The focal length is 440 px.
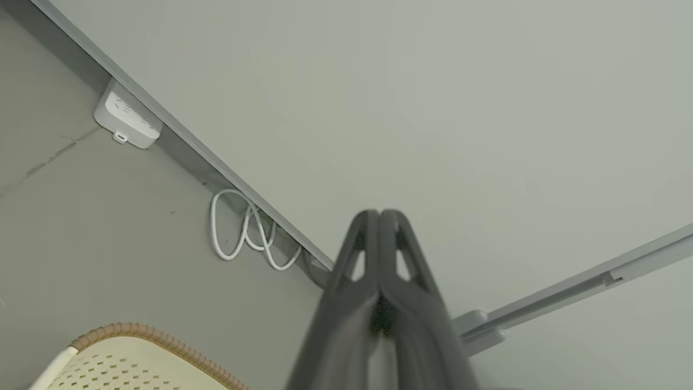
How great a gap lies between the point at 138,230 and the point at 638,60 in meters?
0.754

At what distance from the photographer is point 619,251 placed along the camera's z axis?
761mm

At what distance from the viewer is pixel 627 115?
0.619 meters

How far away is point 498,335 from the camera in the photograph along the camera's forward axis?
93.3 cm

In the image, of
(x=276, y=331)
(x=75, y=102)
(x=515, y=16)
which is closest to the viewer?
(x=515, y=16)

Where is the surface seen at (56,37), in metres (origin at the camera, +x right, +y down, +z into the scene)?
(-0.458, -0.250, 0.729)

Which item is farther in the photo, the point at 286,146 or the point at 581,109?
the point at 286,146

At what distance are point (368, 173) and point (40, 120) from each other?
47.1 cm

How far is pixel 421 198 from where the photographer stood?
75.0 cm

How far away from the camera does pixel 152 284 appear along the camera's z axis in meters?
0.639

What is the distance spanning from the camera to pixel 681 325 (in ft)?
2.772

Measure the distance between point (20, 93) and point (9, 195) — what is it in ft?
0.543

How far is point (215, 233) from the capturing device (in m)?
0.779

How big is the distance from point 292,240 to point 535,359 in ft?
2.012

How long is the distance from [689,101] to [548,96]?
0.210 metres

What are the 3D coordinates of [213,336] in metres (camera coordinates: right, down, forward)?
(-0.195, 0.209, 0.670)

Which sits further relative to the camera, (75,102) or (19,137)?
(75,102)

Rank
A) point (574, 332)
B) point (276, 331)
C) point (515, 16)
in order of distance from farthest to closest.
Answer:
point (574, 332) → point (276, 331) → point (515, 16)

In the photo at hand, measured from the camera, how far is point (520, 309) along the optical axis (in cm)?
88.4

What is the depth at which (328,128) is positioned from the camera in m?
0.698

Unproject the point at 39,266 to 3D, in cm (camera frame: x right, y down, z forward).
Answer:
(-35.5, 8.3, 53.8)

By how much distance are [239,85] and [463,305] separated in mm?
596

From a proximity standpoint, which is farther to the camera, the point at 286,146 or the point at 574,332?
the point at 574,332
